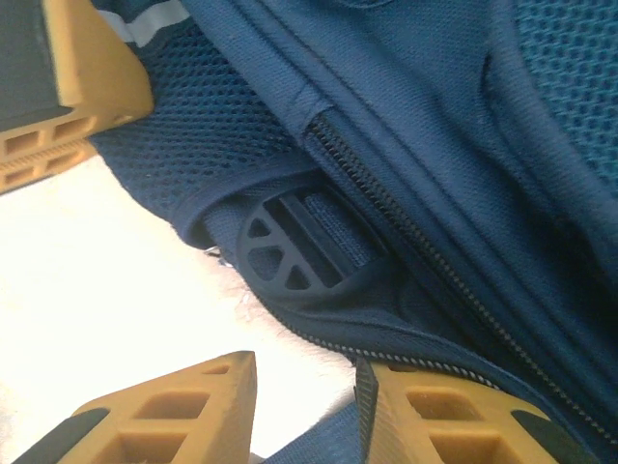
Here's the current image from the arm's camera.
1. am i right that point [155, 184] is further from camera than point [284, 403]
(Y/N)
N
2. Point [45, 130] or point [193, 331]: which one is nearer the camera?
point [45, 130]
